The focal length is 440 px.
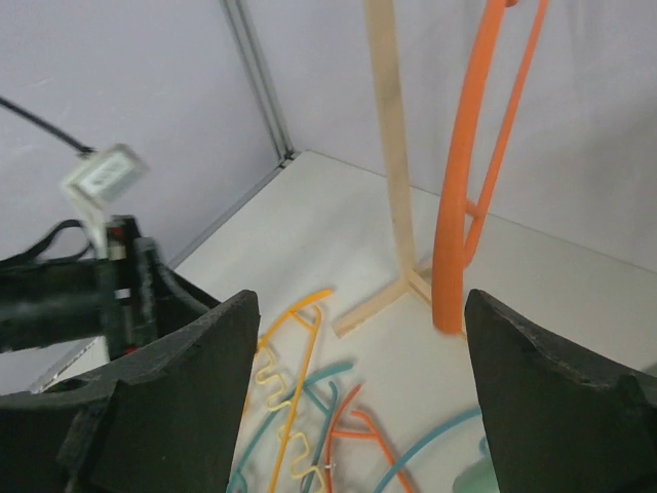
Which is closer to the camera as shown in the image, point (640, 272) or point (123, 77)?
point (640, 272)

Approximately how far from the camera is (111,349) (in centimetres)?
29.6

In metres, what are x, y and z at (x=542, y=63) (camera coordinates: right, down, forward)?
(0.256, -0.220, 0.507)

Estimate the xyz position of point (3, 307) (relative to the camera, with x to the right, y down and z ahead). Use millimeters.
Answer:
(-195, 37, 283)

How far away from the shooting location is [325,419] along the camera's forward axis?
22.60 inches

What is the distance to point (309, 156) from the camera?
94.7cm

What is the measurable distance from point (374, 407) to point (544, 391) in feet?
1.72

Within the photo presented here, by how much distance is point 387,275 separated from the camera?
706 mm

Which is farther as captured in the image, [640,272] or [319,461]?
[640,272]

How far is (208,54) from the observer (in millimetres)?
788

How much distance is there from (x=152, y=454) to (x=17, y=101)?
0.69 metres

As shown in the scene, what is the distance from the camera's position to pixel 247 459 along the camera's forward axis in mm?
565

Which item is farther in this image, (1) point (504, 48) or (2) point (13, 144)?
(2) point (13, 144)

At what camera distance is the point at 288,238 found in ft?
2.63

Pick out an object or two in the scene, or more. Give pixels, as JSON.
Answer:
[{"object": "hanging orange hanger", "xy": [463, 185]}]

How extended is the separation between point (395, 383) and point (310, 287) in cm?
21.5

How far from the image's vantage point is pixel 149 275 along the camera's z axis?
288 millimetres

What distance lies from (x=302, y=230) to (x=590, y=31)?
0.53m
